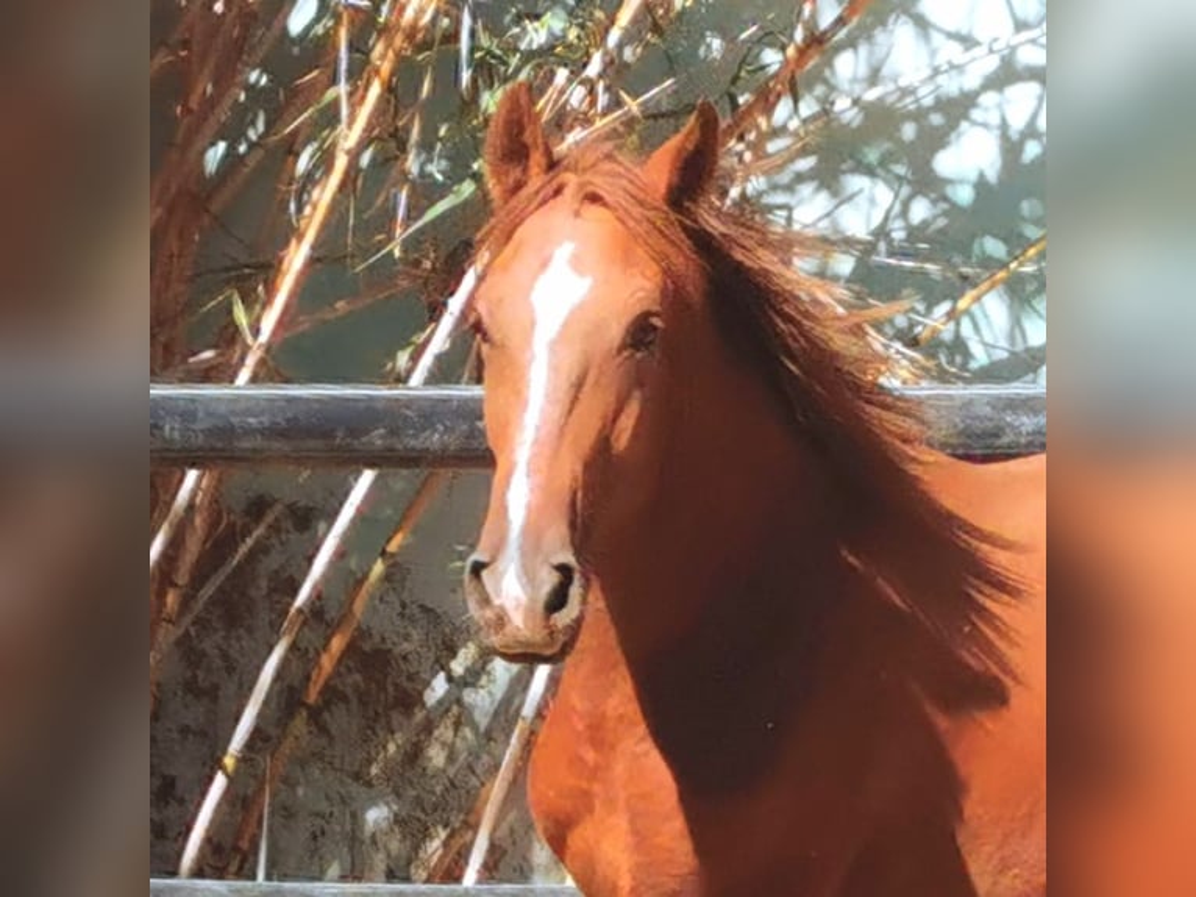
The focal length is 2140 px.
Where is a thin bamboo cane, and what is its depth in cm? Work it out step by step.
Pixel: (309, 591)
Endpoints: (178, 872), (473, 268)
Apparent size = sqrt((473 - 178)**2 + (872 - 268)**2) = 672 px
Physical size ~ 110.5 cm
Depth = focal length * physical size / apparent size = 2140 * 110.5 / 672 = 351.9 cm
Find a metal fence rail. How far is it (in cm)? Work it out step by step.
Pixel: (462, 428)
Endpoints: (150, 428), (1043, 422)
Apparent size = sqrt((1043 - 150)**2 + (428 - 422)**2) = 893 px
Physical size ~ 145.7 cm
Depth = focal length * physical size / apparent size = 2140 * 145.7 / 893 = 349.2 cm
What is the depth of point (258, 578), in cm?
351.7
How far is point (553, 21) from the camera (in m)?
3.457
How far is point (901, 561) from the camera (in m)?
3.437
